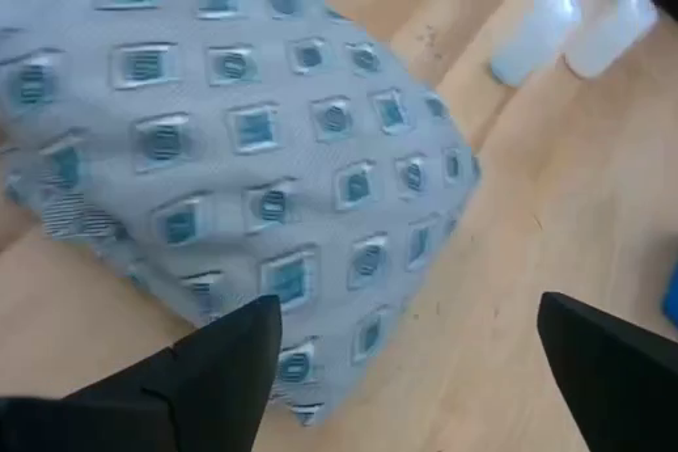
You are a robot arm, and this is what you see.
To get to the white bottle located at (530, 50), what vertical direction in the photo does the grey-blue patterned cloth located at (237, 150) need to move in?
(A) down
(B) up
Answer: (B) up
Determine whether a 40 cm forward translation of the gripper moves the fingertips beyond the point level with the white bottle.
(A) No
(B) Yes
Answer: (B) Yes
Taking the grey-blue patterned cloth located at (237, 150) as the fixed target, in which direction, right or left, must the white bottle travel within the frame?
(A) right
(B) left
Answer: (B) left
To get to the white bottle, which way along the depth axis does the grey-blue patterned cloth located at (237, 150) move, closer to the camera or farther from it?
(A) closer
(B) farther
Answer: (B) farther
